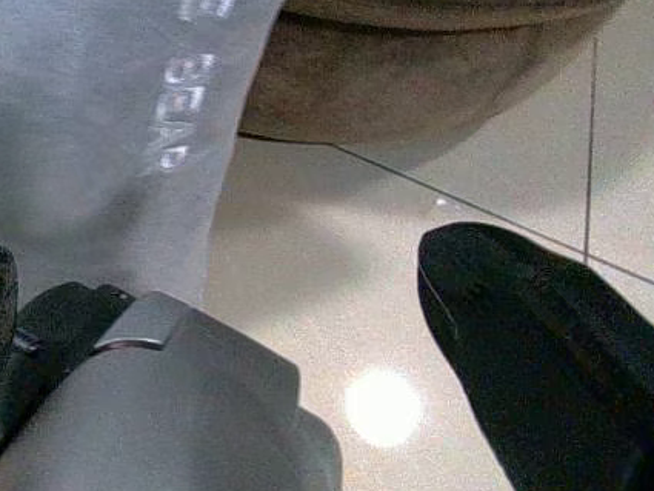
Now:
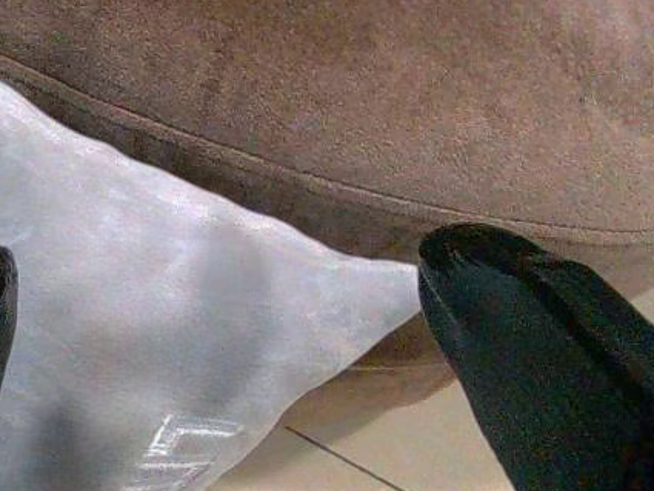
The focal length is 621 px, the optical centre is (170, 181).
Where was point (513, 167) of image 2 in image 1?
out of view
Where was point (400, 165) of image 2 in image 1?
out of view
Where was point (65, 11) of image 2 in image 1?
out of view
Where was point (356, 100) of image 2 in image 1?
out of view
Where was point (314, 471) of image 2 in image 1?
[397, 188]
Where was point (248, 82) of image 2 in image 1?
out of view
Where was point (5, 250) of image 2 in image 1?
on the gripper
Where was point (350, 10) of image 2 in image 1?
out of view
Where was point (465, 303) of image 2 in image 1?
on the gripper
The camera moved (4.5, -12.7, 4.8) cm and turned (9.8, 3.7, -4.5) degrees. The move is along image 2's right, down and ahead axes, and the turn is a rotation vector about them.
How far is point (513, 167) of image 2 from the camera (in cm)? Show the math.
Match in image 1: out of view, so can't triangulate
Depth by eye ≈ 23.8 cm
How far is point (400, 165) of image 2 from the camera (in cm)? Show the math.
Match in image 1: out of view, so can't triangulate
Depth by eye ≈ 23.0 cm
